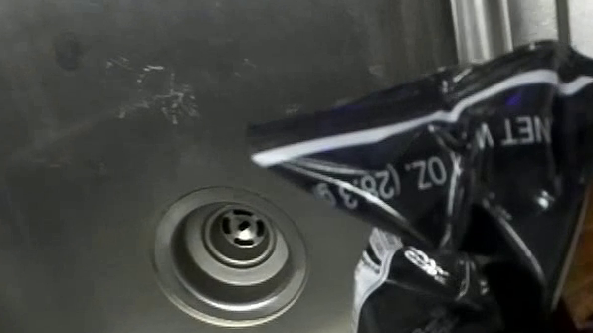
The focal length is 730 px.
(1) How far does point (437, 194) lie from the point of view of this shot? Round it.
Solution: Approximately 14 centimeters.
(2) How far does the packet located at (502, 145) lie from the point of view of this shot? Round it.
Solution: Approximately 13 centimeters.
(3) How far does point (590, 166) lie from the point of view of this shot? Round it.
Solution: Approximately 13 centimeters.
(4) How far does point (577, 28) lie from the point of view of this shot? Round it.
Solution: Approximately 32 centimeters.
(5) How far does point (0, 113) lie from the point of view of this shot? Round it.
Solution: Approximately 51 centimeters.
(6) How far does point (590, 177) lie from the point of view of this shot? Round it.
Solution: Approximately 13 centimeters.
